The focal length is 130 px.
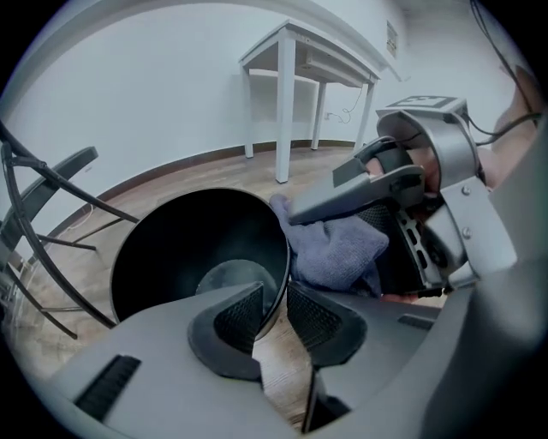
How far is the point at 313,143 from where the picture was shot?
1.26 m

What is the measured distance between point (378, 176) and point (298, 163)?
0.96m

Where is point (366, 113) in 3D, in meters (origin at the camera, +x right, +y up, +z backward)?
(0.676, 0.783, -0.678)

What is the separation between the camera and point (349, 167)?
9.7 centimetres

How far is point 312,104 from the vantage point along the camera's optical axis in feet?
3.33

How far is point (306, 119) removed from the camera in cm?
111.1

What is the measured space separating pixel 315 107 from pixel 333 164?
0.70 m

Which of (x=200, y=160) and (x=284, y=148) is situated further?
(x=200, y=160)

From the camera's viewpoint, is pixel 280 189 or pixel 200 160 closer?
pixel 280 189

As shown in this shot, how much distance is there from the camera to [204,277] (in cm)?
17.5

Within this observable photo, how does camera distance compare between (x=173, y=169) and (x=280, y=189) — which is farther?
(x=173, y=169)

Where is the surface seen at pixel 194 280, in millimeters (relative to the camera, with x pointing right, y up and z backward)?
(-119, -92, -165)

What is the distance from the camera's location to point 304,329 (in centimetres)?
6.8

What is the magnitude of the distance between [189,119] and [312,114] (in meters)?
1.14

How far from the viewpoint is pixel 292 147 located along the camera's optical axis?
1.26m

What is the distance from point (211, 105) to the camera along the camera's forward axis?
711 millimetres

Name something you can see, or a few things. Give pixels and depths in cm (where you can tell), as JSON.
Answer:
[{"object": "cloth", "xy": [338, 249]}, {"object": "bin", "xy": [185, 249], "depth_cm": 16.3}, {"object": "table", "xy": [296, 59]}]

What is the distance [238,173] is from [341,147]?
1.42 meters
